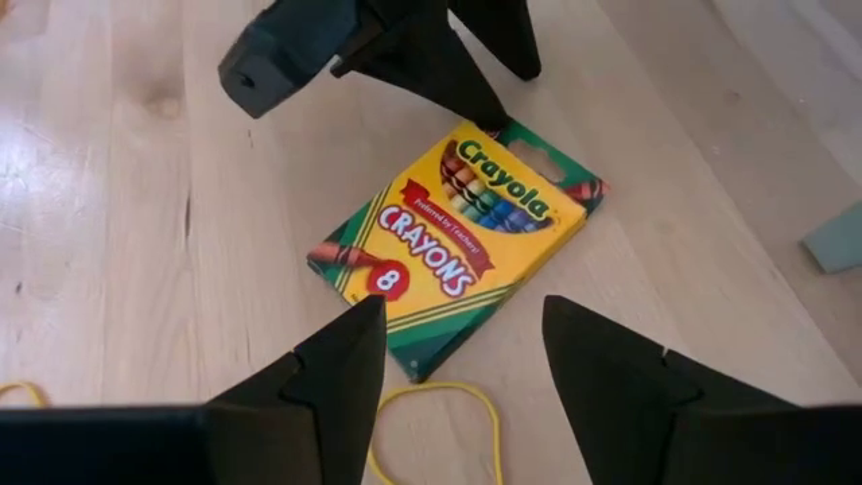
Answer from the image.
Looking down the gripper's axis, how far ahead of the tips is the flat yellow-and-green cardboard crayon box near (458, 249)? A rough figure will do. About 7 cm
